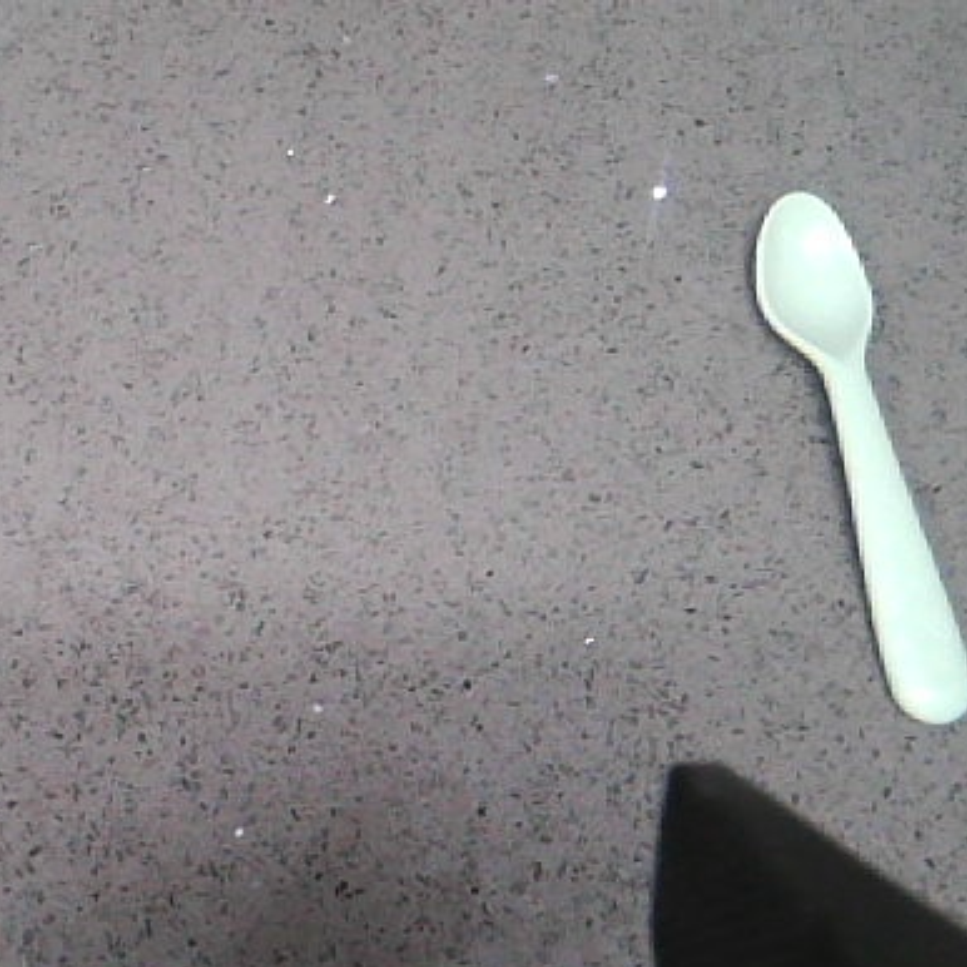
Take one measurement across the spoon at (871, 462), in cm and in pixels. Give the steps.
Real size ≈ 15.8 cm
Edge pixels: (782, 199), (957, 716)
Size in pixels = √((957 − 782)² + (716 − 199)²) = 546 px
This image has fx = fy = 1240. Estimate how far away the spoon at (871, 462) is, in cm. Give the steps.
Depth = focal length × real size / size in pixels = 1240 × 15.8 / 546 = 35.9 cm
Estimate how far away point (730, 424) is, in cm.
36.4
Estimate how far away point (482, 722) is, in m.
0.332
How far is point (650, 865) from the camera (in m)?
0.320
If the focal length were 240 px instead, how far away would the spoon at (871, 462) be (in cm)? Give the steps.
Depth = focal length × real size / size in pixels = 240 × 15.8 / 546 = 6.9 cm
